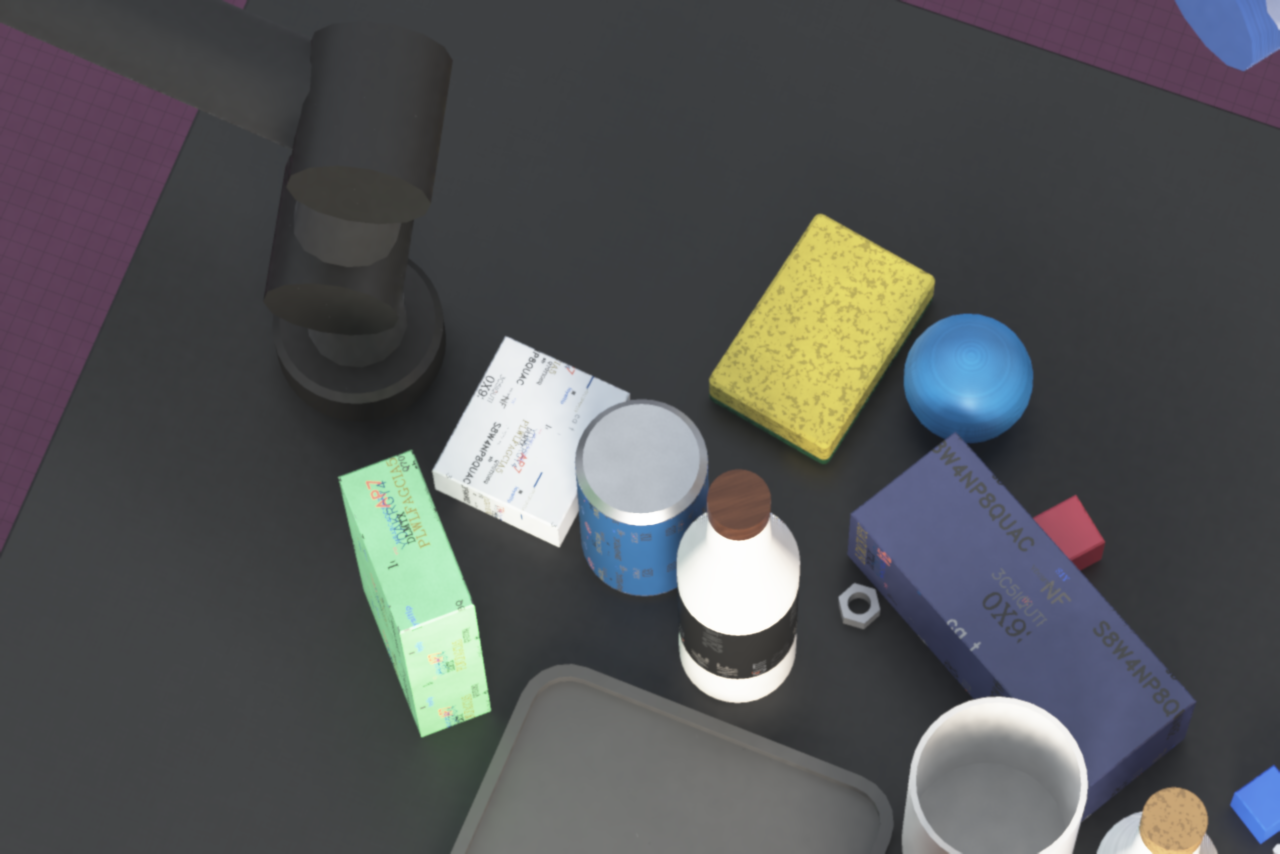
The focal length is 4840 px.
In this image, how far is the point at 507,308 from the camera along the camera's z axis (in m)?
2.56

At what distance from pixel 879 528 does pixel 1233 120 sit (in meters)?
0.33

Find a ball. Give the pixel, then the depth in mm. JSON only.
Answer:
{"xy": [968, 378], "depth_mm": 2471}

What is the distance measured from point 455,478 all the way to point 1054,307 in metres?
0.33

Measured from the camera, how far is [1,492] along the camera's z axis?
337.7 centimetres

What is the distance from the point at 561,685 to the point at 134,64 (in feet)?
1.33

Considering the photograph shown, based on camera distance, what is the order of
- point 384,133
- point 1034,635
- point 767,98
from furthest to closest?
point 767,98 → point 1034,635 → point 384,133

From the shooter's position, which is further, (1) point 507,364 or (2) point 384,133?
(1) point 507,364

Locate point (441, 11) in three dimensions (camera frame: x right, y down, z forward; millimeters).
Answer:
(-107, -225, 2617)

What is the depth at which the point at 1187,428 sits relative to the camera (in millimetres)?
2528

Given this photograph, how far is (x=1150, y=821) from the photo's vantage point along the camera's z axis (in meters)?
2.22

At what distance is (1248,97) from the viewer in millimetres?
3464

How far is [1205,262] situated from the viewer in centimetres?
256.0

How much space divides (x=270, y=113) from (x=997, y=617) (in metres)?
0.46

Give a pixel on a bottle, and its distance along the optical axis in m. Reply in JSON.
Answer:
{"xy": [738, 592], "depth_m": 2.334}

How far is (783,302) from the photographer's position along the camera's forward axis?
2.53 metres

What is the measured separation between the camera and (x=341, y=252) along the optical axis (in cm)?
236.0

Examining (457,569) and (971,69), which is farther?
(971,69)

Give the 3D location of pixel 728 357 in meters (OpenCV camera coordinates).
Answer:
(0.046, -0.036, 2.517)
